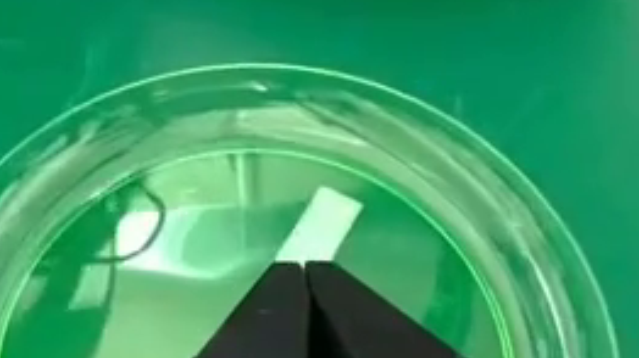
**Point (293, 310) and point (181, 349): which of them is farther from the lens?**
point (181, 349)

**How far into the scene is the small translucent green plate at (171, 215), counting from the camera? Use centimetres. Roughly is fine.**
20cm

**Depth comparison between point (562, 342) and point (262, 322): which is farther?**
point (562, 342)

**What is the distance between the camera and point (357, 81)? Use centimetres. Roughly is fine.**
23cm

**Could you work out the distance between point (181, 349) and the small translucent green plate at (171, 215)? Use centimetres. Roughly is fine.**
4cm

